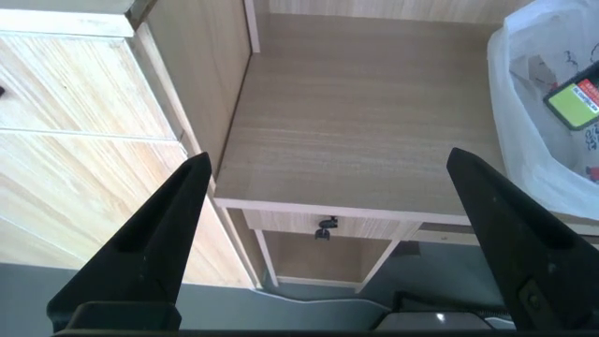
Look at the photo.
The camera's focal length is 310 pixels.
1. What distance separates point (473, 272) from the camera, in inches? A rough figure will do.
Roughly 42 inches from the viewpoint.
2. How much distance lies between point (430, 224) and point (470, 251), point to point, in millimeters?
Somewhere around 754 millimeters.
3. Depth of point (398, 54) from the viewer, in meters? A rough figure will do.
It's about 0.61 meters away.
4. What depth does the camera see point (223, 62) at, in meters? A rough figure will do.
Roughly 0.45 meters.
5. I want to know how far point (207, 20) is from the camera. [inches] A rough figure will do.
15 inches from the camera.
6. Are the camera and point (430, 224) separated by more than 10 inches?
Yep.
